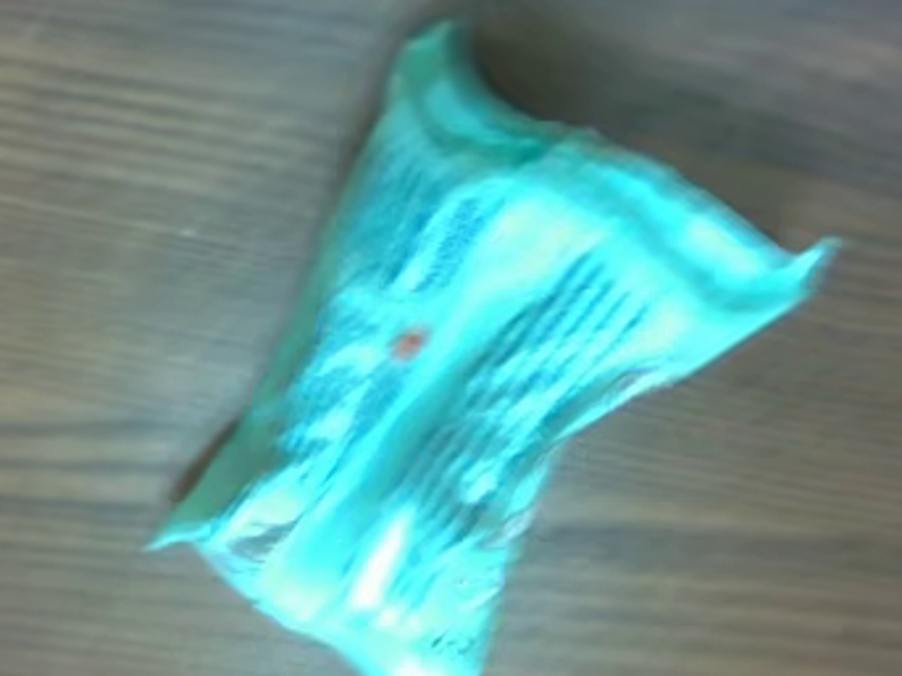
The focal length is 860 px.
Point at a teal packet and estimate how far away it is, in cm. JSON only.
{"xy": [537, 280], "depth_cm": 13.5}
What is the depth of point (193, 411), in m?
0.195
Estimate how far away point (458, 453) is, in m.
0.151
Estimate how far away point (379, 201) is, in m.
0.140
